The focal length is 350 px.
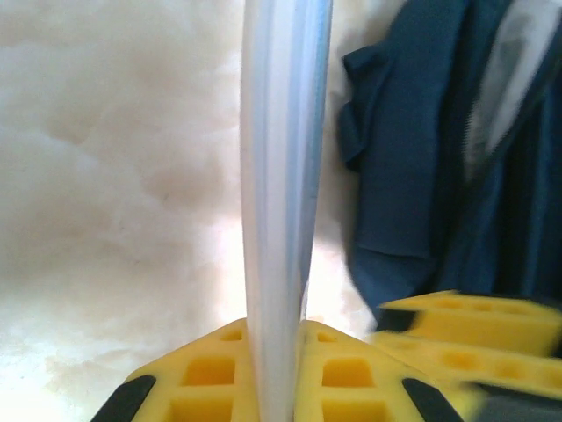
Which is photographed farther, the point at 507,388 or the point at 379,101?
the point at 379,101

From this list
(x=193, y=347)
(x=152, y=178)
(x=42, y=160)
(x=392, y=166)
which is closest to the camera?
(x=193, y=347)

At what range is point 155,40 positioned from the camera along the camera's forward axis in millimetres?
123

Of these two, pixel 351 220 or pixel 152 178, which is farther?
pixel 351 220

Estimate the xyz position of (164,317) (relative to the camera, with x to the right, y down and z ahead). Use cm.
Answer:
(-4.4, 4.1, 13.7)

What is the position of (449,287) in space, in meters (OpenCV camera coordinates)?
(0.094, 0.040, 0.185)

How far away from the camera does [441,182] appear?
0.172 meters

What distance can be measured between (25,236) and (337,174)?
154mm

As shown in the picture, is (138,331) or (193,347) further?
(138,331)

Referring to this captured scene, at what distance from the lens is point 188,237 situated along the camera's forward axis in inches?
5.53

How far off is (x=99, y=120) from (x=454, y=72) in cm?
16.6

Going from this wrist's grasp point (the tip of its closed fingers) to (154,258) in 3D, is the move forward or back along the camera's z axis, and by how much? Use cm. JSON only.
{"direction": "forward", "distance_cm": 3.7}

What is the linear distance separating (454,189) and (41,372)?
0.189m

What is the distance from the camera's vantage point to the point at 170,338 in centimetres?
13.9

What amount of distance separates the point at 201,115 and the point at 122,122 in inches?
1.25

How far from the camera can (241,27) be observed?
0.482 ft

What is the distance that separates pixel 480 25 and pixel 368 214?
0.114 m

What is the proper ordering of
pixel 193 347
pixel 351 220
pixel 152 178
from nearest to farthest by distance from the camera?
pixel 193 347 → pixel 152 178 → pixel 351 220

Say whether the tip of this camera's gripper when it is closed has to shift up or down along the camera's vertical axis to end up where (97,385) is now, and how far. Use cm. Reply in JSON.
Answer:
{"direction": "down", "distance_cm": 2.7}

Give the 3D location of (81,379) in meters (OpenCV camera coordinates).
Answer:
(-0.067, 0.057, 0.117)

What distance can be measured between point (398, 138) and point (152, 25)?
118 millimetres

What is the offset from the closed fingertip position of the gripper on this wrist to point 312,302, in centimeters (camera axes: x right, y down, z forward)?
(2.1, 1.7, 10.6)

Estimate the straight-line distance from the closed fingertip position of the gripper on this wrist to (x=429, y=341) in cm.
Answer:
5.1

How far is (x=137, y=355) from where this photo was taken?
0.427ft

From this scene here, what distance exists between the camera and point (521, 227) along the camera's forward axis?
0.187m

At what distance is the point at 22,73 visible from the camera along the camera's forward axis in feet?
0.321

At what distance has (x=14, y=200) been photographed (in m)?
0.100
